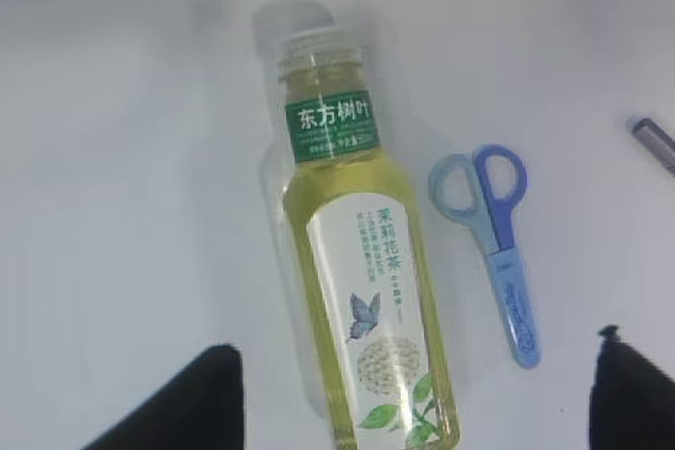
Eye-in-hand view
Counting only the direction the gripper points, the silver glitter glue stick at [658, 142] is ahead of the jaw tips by 280 mm.
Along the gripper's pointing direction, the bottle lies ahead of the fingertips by 191 mm.
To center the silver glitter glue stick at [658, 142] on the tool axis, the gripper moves 134 mm right and 36 mm down.
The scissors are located 265 mm from the end effector's fingertips.
